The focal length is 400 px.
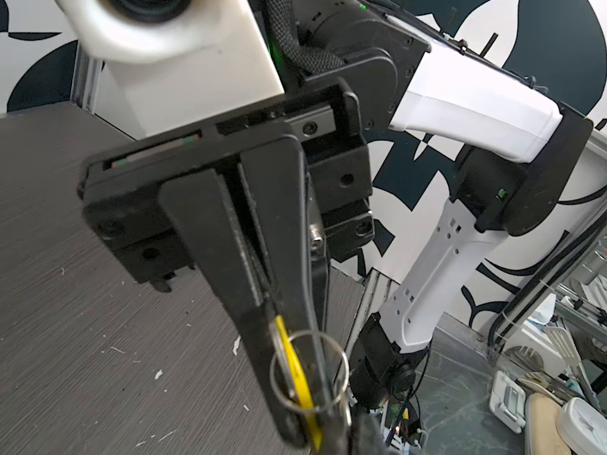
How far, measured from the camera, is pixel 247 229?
129 mm

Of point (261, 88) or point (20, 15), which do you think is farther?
point (20, 15)

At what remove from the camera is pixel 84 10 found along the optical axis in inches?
3.17

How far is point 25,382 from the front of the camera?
1.516ft

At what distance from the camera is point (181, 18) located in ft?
0.290

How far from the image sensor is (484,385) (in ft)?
2.401

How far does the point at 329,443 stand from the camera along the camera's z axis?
0.087 meters

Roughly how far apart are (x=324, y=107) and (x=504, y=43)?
62.8 cm

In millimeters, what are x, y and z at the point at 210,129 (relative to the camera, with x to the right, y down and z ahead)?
(-31, -32, 141)

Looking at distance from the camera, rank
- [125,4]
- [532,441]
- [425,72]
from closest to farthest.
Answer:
[125,4] → [425,72] → [532,441]

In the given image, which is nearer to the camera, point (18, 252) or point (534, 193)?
point (534, 193)

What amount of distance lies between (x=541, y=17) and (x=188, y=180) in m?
0.694

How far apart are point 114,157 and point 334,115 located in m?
0.078

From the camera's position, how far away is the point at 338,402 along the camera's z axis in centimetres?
10.4

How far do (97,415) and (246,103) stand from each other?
17.26 inches

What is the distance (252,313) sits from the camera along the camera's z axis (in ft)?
0.361

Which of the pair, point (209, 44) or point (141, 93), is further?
point (141, 93)

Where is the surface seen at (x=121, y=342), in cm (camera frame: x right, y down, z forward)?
(-22.3, 13.2, 53.4)

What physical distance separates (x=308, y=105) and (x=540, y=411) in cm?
75.7

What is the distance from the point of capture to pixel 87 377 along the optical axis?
0.488 m

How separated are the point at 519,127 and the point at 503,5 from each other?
0.426m

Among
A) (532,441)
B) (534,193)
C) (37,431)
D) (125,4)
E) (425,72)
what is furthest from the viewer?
(532,441)

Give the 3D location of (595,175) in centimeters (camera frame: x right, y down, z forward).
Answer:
(52.0, -8.7, 64.8)
